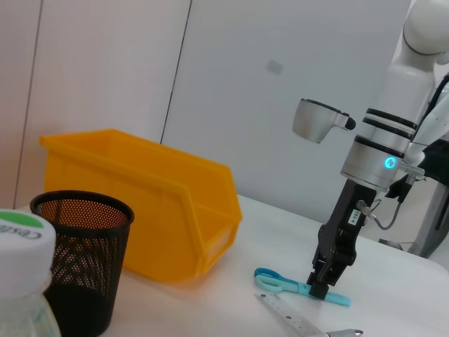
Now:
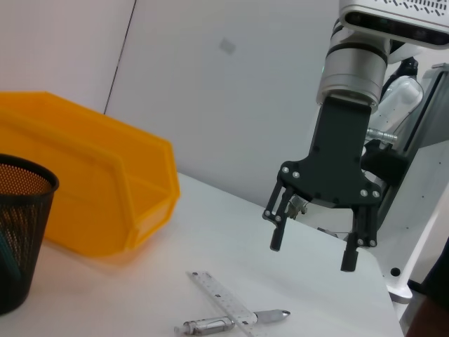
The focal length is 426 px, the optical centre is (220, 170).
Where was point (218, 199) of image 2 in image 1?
[278, 219]
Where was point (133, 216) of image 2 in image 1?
[201, 242]
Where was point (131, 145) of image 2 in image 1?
[192, 173]
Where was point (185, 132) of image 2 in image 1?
[240, 154]
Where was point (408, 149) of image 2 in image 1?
out of view
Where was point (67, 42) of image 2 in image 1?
[127, 80]
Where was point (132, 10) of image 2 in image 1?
[182, 44]
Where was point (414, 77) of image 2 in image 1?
out of view
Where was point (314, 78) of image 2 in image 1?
[367, 91]
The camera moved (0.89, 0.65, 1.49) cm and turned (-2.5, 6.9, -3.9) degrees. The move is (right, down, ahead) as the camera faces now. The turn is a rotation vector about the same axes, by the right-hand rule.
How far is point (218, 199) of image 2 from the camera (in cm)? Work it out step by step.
Match in image 1: (278, 219)
Lens distortion: small
Corrected for the turn = (278, 219) rotated by (2.5, -6.9, 3.9) degrees = (223, 202)
Disparity in x = 223 - 218 = 5 px, too small to triangulate
Depth ≈ 79.7 cm
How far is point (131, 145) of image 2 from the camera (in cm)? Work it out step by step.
Match in image 1: (192, 173)
Lens distortion: small
Corrected for the turn = (192, 173) rotated by (2.5, -6.9, 3.9) degrees = (140, 151)
Disparity in x = 140 - 131 = 9 px, too small to triangulate
Depth ≈ 54.2 cm
